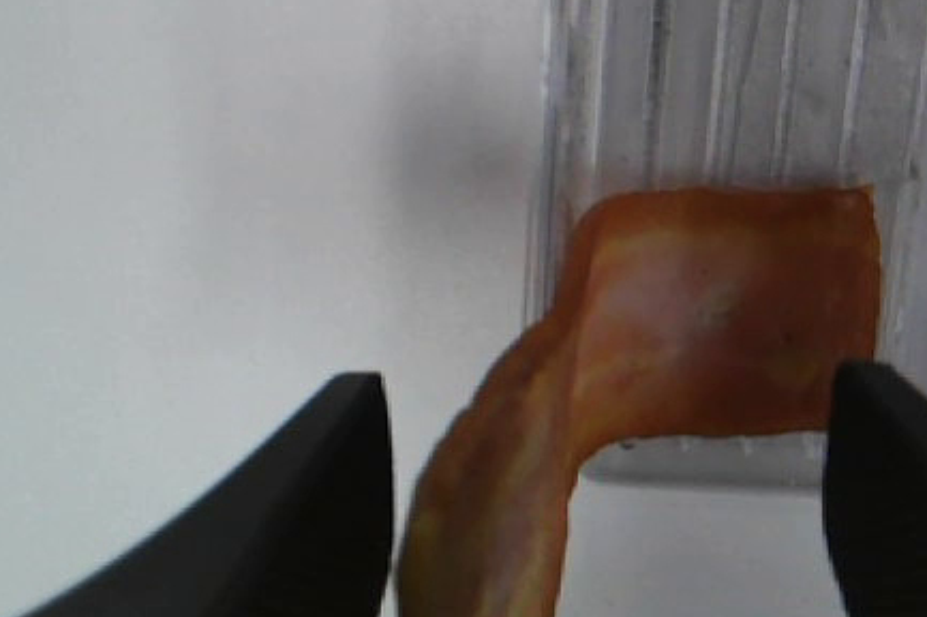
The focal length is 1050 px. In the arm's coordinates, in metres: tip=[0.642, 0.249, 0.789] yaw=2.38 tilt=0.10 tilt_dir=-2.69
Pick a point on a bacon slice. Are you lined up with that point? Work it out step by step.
Bacon slice: pixel (705, 318)
Going straight down, the gripper lands at: (588, 288)
Error right in the picture ≈ 0.020 m
Error up in the picture ≈ -0.008 m
Picture right, in the arm's axes = (cos(yaw), sin(yaw)) = (cos(2.38), sin(2.38)) = (-0.724, 0.690)
Picture up, in the arm's axes = (-sin(yaw), cos(yaw)) = (-0.690, -0.724)
Move = error right * picture right + error up * picture up = 0.020 * (-0.724, 0.690) + (-0.008) * (-0.690, -0.724) = (-0.009, 0.020) m
Target = tip + move = (0.642, 0.249) + (-0.009, 0.020) = (0.633, 0.269) m
Length of the move = sqrt((-0.009)^2 + 0.020^2) = 0.022 m
Lined up (within 0.02 m)? 0.022 >= 0.02, so no
